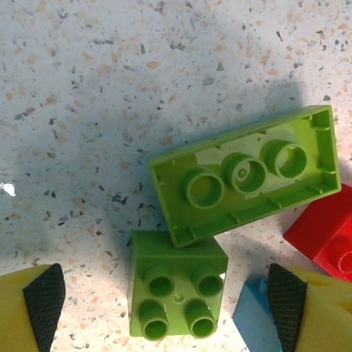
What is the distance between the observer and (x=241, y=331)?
0.400 feet

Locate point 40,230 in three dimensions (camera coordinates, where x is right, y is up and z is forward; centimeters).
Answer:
(-4.9, -1.9, 10.0)

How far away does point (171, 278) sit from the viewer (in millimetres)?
94

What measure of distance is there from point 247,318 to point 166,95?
0.094m

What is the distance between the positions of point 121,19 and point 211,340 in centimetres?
13.3

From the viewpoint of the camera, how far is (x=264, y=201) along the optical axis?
0.343 feet

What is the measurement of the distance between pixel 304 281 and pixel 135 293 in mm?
53

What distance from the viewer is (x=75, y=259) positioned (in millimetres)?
106

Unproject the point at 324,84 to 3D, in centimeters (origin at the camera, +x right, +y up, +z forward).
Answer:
(5.6, 3.5, 10.9)

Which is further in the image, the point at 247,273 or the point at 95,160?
the point at 247,273

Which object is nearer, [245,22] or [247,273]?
[245,22]

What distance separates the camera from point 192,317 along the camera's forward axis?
0.324 feet

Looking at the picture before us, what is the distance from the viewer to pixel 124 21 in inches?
3.54

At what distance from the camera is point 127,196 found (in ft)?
0.341

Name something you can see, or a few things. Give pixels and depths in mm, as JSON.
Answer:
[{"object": "table", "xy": [38, 109], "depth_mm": 91}, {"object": "small lime brick", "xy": [177, 282], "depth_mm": 99}]

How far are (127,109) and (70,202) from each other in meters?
0.039

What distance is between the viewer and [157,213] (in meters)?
0.108
